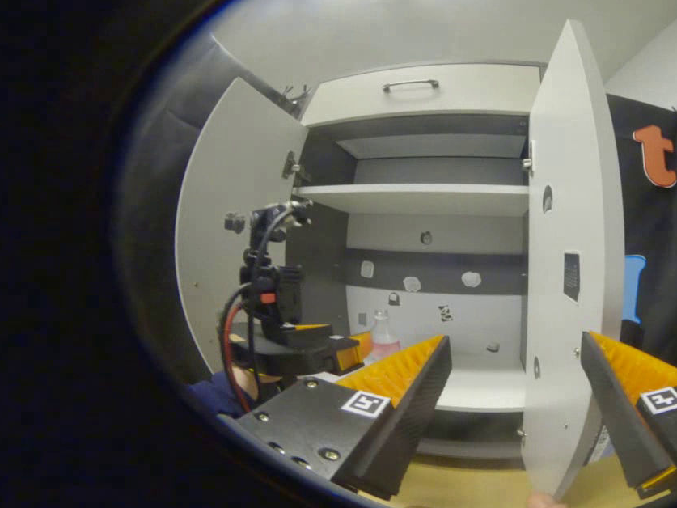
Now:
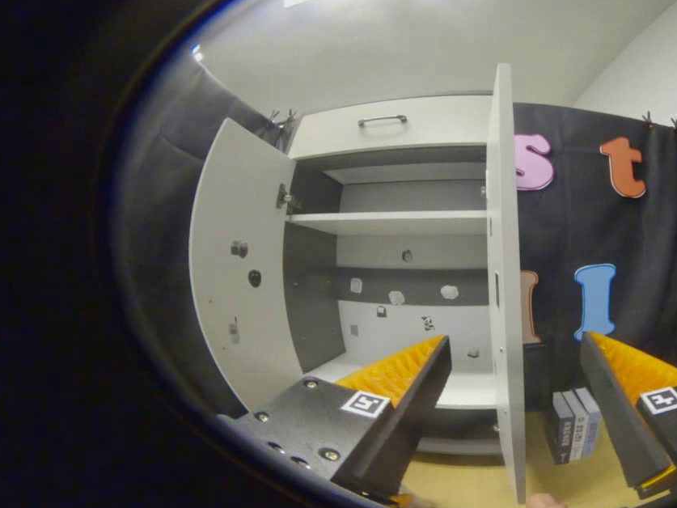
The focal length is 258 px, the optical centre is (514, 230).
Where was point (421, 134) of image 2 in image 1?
[455, 100]
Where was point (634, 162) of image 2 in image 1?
[666, 152]
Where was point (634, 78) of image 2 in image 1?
[660, 70]
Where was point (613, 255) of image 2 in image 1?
[644, 246]
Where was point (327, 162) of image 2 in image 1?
[344, 131]
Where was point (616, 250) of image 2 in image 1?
[647, 241]
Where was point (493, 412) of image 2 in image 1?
[516, 414]
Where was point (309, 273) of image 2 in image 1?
[315, 255]
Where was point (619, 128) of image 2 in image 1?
[651, 116]
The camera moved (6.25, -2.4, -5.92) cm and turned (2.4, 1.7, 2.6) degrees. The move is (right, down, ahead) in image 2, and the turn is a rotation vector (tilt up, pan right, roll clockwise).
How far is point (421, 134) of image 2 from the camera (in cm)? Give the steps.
Match in image 1: (455, 100)
Lens distortion: too large to triangulate
Estimated depth ≈ 49.6 cm
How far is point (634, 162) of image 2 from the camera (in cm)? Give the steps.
Match in image 1: (666, 152)
Lens distortion: too large to triangulate
Estimated depth ≈ 91.2 cm
